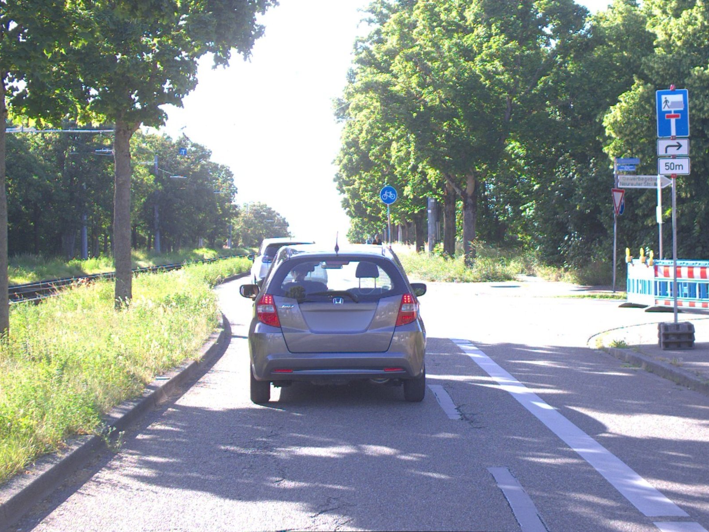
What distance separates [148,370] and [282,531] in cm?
764

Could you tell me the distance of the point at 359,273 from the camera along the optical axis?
13.4 metres

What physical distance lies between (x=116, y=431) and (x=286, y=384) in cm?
252

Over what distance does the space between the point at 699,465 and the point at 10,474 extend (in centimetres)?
492

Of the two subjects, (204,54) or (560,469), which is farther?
(204,54)

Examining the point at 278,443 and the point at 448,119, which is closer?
the point at 278,443

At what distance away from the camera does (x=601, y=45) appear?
53554 millimetres

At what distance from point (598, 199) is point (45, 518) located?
3752 centimetres

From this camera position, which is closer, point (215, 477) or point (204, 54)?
point (215, 477)

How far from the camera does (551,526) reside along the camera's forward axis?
8.46m

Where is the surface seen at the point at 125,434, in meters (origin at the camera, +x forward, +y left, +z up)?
(11.02, 1.66, -1.21)

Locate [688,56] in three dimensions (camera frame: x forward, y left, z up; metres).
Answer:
(43.46, -9.59, 5.97)

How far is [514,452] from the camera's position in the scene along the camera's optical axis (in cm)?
1123

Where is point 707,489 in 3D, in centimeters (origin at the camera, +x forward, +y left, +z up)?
(983, -228, -144)

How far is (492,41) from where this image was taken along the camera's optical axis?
50393 mm

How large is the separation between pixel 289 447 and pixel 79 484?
2.18 m

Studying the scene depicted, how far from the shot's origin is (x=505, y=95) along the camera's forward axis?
2004 inches

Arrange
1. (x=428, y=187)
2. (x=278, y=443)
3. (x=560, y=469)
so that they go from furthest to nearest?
(x=428, y=187) → (x=278, y=443) → (x=560, y=469)

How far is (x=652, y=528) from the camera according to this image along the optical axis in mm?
8359

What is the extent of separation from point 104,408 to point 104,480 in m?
1.51

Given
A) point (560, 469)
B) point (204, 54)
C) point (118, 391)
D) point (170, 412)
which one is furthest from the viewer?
point (204, 54)

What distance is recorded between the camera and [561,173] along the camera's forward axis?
60.0 meters

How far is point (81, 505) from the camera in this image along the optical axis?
29.2ft
